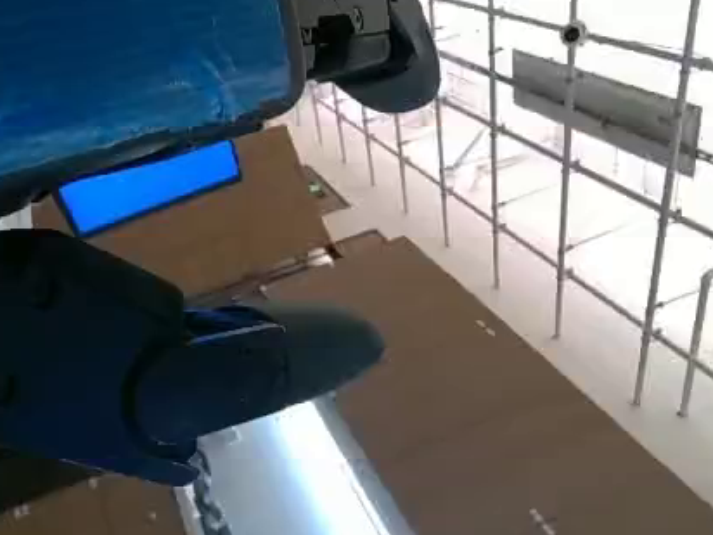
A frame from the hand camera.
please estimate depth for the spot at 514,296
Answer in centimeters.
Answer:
390.3 centimeters
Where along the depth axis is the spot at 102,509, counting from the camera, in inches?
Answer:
101.4 inches
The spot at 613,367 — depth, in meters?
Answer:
3.330 meters
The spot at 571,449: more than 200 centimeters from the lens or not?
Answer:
Yes
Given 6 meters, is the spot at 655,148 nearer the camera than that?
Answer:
Yes
